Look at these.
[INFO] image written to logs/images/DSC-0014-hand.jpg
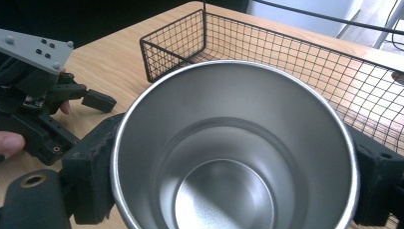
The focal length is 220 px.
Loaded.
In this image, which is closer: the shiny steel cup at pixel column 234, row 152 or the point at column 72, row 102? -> The shiny steel cup at pixel column 234, row 152
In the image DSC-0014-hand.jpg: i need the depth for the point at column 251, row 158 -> 11.3 cm
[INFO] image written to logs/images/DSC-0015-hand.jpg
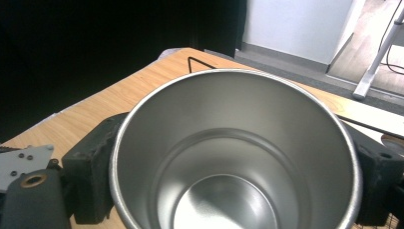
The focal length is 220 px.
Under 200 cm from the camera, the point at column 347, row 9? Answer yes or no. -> Yes
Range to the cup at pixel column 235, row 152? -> 11.4 cm
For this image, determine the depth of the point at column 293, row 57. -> 183.6 cm
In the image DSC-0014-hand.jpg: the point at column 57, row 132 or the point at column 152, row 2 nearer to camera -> The point at column 57, row 132
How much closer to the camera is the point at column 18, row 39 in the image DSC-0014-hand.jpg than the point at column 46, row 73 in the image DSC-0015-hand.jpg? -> 83.4 cm
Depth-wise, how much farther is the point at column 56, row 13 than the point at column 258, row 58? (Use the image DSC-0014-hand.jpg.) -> 56.4 cm
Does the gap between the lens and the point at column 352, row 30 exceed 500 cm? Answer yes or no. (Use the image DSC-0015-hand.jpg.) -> No
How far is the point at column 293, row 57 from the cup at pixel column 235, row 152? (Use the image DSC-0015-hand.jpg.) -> 194.9 cm
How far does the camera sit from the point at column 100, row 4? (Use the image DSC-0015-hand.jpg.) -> 108.9 cm
